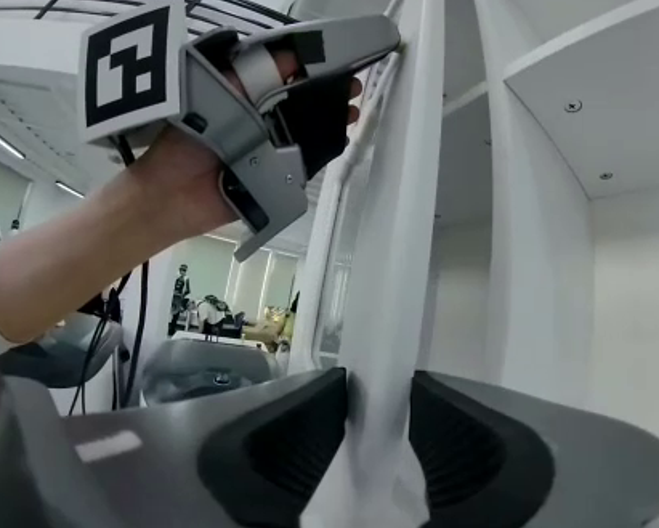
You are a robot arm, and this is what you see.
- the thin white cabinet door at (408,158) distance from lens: 10.2 cm
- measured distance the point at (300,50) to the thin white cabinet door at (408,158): 8.4 cm
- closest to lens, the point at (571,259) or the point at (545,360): the point at (545,360)
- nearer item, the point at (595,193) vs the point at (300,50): the point at (300,50)
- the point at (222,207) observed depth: 15.2 cm
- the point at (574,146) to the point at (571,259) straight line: 10.8 cm
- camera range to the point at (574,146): 13.7 cm
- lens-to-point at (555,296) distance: 12.4 cm
